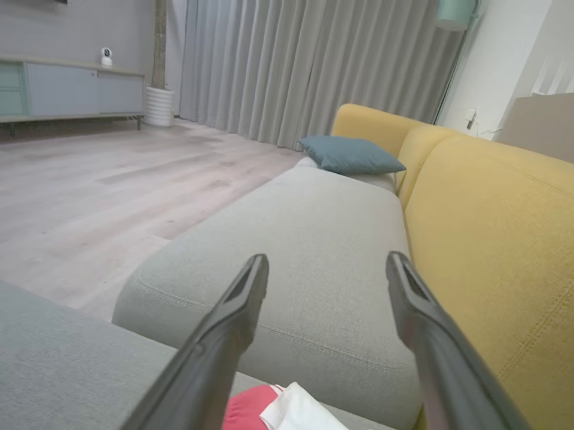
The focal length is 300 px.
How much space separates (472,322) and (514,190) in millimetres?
235

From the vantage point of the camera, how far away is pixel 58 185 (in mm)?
1573

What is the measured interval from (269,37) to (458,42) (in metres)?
1.982

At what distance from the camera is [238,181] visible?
2174 mm

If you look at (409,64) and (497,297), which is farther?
(409,64)

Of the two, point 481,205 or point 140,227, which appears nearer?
point 481,205

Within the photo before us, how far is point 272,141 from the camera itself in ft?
12.297

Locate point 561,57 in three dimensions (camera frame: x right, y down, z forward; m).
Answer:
(1.197, -0.702, 1.165)

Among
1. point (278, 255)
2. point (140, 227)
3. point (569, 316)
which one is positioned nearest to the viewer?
point (569, 316)

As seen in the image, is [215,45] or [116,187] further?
[215,45]

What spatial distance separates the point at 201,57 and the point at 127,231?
307.5 centimetres

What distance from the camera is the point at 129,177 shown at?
183.1 centimetres

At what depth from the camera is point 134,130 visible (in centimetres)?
293.0

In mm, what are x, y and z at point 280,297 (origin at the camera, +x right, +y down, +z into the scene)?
(-11, 143, 507)

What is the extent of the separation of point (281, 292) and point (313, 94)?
3.300 m

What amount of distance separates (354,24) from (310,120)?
105.6 centimetres

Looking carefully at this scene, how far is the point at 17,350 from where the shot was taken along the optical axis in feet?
1.059

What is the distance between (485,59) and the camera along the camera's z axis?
1.913 meters

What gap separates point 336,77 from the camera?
331.2 cm

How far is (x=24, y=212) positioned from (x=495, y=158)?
5.455ft

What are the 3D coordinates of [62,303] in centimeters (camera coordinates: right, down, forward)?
(-63.0, 25.0, 87.2)

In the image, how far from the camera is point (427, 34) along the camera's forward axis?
2937 mm

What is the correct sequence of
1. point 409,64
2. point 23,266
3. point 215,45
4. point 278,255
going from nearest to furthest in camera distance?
point 278,255, point 23,266, point 409,64, point 215,45
